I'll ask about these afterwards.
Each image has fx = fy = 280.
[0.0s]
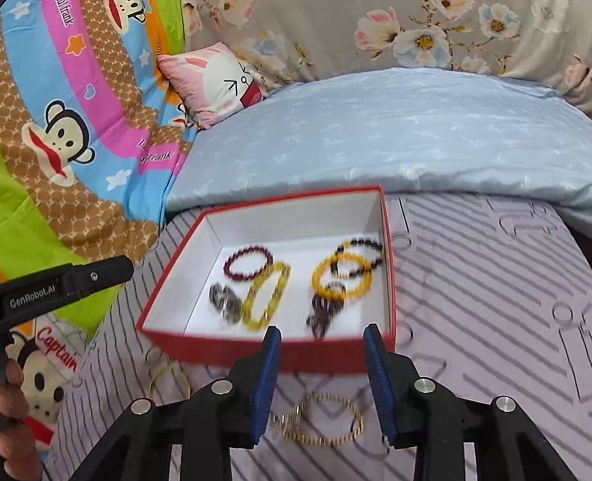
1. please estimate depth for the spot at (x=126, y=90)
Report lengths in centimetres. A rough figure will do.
60 cm
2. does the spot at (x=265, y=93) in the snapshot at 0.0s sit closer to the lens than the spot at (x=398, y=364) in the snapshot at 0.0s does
no
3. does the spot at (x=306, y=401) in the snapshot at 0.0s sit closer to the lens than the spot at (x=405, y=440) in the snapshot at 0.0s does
no
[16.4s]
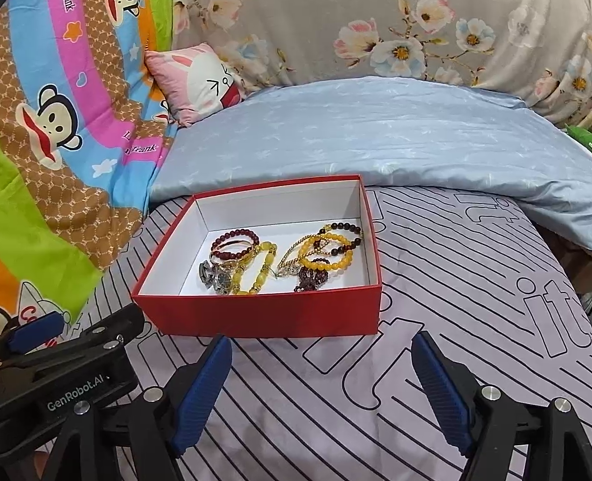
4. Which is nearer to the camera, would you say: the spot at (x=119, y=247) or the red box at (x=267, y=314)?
the red box at (x=267, y=314)
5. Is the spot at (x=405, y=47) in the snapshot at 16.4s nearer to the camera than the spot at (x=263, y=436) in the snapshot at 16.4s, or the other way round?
the spot at (x=263, y=436) in the snapshot at 16.4s
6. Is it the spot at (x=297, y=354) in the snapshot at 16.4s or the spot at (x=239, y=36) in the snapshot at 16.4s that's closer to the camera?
the spot at (x=297, y=354) in the snapshot at 16.4s
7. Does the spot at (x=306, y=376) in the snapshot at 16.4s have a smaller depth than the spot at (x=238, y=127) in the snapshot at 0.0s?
yes
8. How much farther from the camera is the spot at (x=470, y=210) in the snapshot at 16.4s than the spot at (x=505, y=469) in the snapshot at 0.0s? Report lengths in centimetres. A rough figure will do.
31 cm
